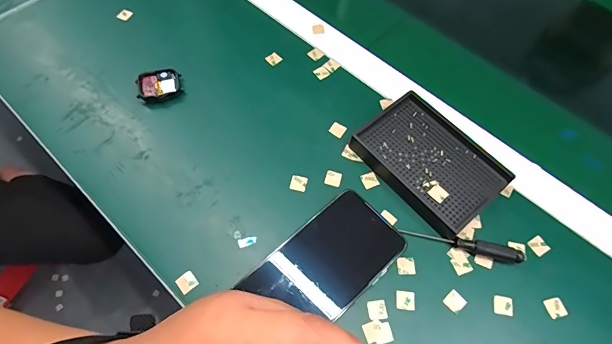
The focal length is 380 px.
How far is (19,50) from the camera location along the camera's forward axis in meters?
0.45

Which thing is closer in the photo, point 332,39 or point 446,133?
point 446,133

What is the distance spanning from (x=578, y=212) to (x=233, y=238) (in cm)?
34.4

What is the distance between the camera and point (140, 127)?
408 mm

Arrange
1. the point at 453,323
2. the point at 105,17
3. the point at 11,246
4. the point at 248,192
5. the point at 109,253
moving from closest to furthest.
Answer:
the point at 453,323 → the point at 248,192 → the point at 105,17 → the point at 11,246 → the point at 109,253

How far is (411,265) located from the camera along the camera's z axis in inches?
13.63

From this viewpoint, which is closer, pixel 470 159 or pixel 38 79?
pixel 470 159

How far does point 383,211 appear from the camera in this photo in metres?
0.37

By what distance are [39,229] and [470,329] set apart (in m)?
0.71

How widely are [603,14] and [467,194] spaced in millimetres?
854

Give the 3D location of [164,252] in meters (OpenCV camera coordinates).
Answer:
(-0.129, 0.074, 0.348)

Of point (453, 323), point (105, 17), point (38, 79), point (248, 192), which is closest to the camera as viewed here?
point (453, 323)

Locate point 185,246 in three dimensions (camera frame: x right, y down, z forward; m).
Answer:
(-0.110, 0.068, 0.350)

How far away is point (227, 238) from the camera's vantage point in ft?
1.16

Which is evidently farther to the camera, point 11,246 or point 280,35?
point 11,246

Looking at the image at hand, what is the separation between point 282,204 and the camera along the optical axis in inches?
14.70

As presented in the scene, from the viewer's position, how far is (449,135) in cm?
39.7

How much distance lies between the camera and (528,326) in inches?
12.82

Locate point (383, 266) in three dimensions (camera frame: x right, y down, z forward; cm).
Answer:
(6.7, 8.3, 33.4)

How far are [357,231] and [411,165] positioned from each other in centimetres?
8.9

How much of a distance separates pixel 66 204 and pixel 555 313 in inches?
29.29

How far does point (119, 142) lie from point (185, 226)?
0.12 metres

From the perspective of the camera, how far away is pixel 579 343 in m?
0.32
